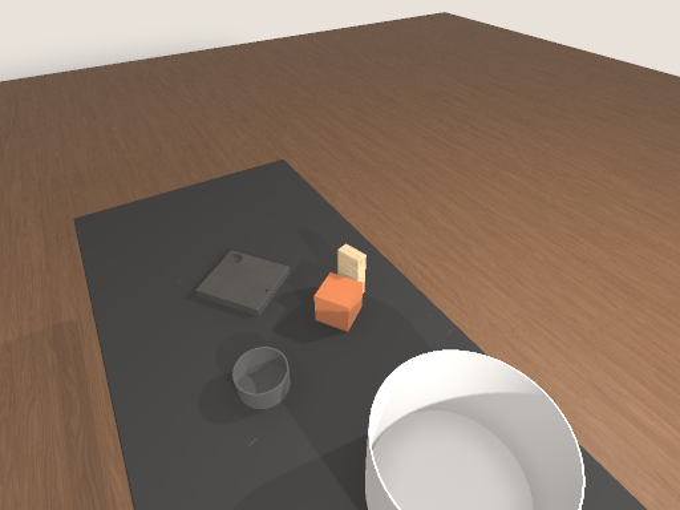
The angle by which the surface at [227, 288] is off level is 0°.
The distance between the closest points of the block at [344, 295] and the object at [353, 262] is 0.5 in.
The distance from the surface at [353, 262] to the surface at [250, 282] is 7.7 in.
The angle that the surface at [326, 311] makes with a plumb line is 0°.
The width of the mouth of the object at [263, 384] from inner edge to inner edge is 2.8 in.
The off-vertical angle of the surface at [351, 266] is 0°.
